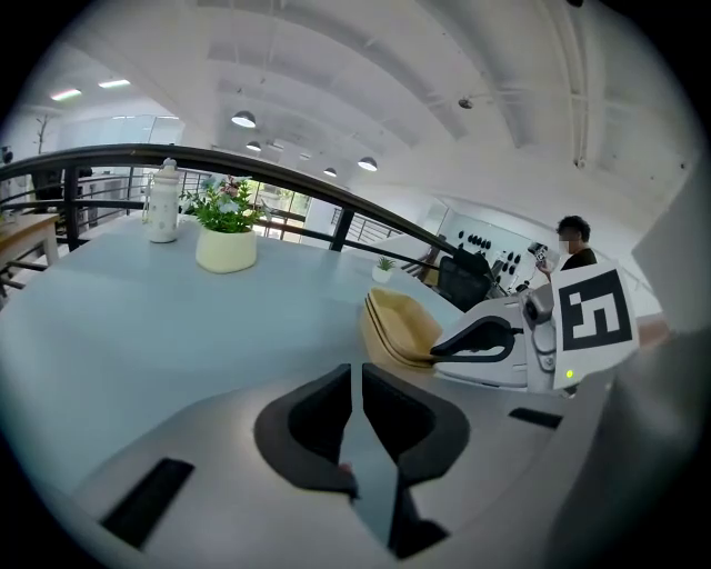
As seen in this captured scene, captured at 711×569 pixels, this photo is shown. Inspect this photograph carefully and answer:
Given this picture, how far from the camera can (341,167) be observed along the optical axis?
5.138 meters

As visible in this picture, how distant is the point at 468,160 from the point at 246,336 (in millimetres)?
4534

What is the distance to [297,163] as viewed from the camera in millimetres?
4665

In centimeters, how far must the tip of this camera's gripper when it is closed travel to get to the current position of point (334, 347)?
13.6

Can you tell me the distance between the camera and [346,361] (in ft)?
0.702

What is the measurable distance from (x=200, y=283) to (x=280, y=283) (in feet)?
0.494

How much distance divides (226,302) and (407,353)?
0.265m

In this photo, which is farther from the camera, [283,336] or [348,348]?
[348,348]

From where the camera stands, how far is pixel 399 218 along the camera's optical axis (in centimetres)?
93.3

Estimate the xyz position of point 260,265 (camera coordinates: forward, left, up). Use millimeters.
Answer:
(368, 229, 39)

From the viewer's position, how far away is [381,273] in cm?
55.3

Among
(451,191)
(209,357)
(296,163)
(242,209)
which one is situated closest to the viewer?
(209,357)

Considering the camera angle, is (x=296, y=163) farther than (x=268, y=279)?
Yes

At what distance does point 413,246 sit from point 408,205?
1965 millimetres

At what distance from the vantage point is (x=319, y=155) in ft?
15.310

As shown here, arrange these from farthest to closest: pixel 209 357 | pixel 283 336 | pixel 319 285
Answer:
pixel 319 285 > pixel 283 336 > pixel 209 357

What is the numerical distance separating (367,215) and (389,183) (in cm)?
456.0

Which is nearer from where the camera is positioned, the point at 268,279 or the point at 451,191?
the point at 268,279

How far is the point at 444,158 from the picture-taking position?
316.9 centimetres

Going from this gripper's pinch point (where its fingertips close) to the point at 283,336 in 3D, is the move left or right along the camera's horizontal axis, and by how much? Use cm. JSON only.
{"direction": "left", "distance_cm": 10.8}

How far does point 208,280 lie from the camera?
24.1cm

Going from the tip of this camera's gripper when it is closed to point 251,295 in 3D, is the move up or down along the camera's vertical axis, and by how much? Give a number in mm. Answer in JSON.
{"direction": "up", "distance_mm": 30}

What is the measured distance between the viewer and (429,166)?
351.1cm

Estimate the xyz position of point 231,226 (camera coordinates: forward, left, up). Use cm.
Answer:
(26.5, 23.6, 10.5)

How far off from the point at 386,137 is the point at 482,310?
5235 millimetres

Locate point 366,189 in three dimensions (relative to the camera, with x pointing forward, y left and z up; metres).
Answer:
(5.217, -0.328, 3.104)

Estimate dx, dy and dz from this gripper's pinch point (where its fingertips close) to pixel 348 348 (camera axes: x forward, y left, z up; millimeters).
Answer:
(130, 20, -47)
